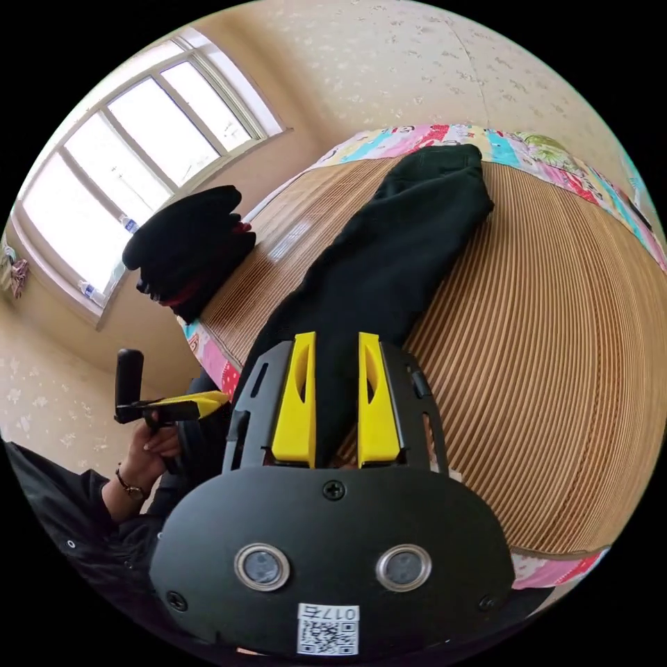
In this image, the depth of the spot at 410,421 is roughly 6.8 cm.
The direct distance between the spot at 496,255 and the spot at 471,262 works out to 3.7 cm.
In the real scene, the spot at 410,421 and the spot at 472,276 are separated by 17.6 cm, point to point.
Measured from the camera, the spot at 344,458 is 13.9 cm away.
The nearer to the camera, of the spot at 471,262 and the spot at 454,343, is the spot at 454,343.
A straight line from the spot at 187,200 to the spot at 454,343 would be 54.5 cm long.
The spot at 187,200 appears at a camera distance of 28.9 cm.
The camera is separated from the spot at 472,276 by 16.3 cm.
